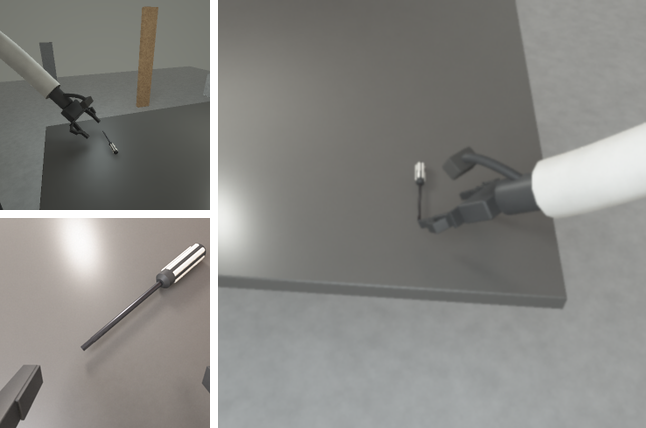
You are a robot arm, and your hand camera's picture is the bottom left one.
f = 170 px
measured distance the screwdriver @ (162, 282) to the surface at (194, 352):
2.4 in
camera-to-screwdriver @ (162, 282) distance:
5.4 in
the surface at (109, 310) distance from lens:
5.6 in
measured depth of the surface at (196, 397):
4.1 in
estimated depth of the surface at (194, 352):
4.7 in
